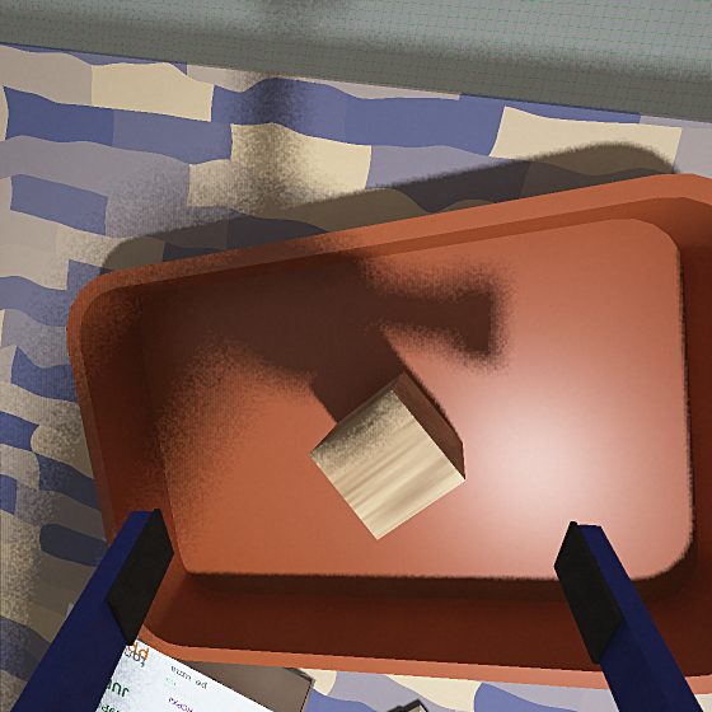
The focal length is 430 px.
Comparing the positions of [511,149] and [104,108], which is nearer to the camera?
[511,149]

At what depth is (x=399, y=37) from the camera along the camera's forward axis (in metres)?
0.759

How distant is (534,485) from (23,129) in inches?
13.98

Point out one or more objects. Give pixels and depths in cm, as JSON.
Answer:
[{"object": "cube", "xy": [392, 457], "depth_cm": 18.0}, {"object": "tray", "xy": [505, 364], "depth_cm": 21.1}]

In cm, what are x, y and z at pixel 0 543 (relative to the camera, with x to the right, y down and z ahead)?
(-25.4, 13.4, 30.5)

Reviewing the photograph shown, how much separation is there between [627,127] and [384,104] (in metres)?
0.111

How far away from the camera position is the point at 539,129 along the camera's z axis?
0.647 ft

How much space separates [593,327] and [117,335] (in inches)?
9.68

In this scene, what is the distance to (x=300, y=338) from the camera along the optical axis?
0.764 ft

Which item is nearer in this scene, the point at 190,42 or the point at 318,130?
the point at 318,130

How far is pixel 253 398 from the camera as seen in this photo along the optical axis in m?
0.244

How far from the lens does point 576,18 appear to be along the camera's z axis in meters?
0.697

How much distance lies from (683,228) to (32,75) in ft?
1.150

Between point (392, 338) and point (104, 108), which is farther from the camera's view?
point (104, 108)

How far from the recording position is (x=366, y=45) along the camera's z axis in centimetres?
77.2

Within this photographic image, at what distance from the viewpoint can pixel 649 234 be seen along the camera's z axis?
0.626 feet

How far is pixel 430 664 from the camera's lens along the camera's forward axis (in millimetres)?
195

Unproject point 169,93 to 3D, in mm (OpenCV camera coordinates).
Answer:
(-102, -143, 234)
